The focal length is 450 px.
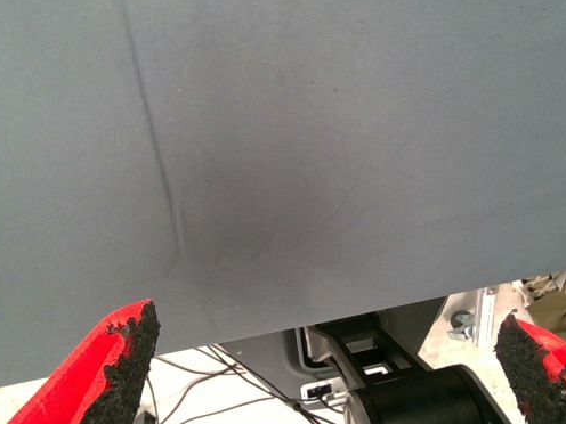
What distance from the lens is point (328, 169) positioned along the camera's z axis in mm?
276

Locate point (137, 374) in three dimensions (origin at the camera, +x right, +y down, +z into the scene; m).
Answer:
(-0.027, 0.030, 0.082)

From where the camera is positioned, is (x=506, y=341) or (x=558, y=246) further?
(x=558, y=246)

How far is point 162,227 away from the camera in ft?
0.89

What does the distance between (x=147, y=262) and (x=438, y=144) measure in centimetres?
19.8

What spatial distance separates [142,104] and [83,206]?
69mm

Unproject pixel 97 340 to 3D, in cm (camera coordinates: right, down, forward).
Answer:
(-3.3, 2.3, 7.8)

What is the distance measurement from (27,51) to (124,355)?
8.13 inches

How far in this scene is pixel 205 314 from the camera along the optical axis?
0.973 ft

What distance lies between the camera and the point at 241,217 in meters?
0.28

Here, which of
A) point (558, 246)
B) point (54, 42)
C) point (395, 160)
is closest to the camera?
point (54, 42)

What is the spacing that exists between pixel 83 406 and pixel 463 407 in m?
0.59

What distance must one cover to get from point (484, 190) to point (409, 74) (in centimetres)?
10.0

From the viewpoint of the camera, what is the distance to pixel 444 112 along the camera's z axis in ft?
0.91

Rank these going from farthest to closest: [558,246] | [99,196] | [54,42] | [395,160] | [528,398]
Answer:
[558,246] → [395,160] → [99,196] → [54,42] → [528,398]

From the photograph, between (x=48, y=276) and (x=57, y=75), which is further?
(x=48, y=276)

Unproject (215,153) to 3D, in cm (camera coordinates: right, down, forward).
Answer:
(-3.9, -3.4, 25.9)

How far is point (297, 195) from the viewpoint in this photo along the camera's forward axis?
0.912ft

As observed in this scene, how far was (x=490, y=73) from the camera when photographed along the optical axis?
0.27 m

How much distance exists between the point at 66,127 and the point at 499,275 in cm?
30.7

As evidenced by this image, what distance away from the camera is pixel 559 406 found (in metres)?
0.07

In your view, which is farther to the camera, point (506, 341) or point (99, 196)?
point (99, 196)

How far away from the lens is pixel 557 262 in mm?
336
